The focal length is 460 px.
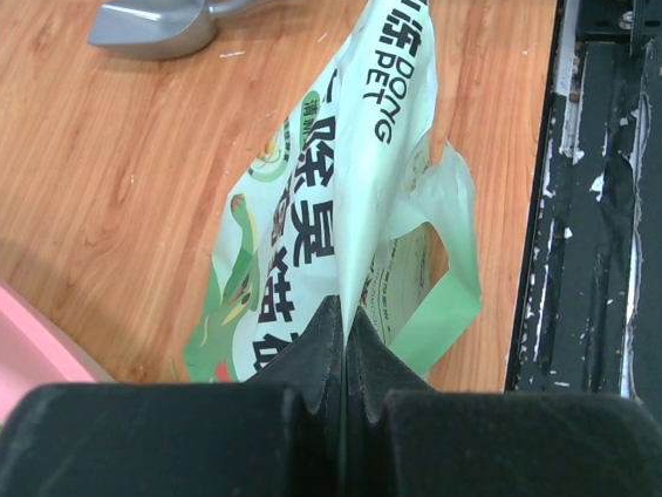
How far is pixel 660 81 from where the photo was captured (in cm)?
33.2

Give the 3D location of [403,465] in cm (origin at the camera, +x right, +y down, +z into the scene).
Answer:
(0.5, 1.5, 3.2)

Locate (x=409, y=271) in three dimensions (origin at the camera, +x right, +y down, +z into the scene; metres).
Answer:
(0.033, 0.010, 0.192)

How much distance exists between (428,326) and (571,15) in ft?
1.117

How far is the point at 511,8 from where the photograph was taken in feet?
1.282

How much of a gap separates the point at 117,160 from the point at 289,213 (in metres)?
0.348

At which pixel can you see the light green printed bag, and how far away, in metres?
(375, 145), 0.136 metres

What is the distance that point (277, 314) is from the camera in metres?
0.166

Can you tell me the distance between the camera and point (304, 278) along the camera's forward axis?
161 millimetres

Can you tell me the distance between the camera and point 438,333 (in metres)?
0.182

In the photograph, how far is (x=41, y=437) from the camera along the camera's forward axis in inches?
1.28

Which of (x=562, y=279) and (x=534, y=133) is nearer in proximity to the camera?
(x=562, y=279)

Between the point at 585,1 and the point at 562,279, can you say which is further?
the point at 585,1

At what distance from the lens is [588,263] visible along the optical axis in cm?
30.6

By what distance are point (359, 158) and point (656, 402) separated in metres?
0.260

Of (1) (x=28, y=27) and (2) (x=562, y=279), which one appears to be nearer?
(2) (x=562, y=279)

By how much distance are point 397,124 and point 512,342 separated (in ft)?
0.709

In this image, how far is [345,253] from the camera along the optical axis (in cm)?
12.7
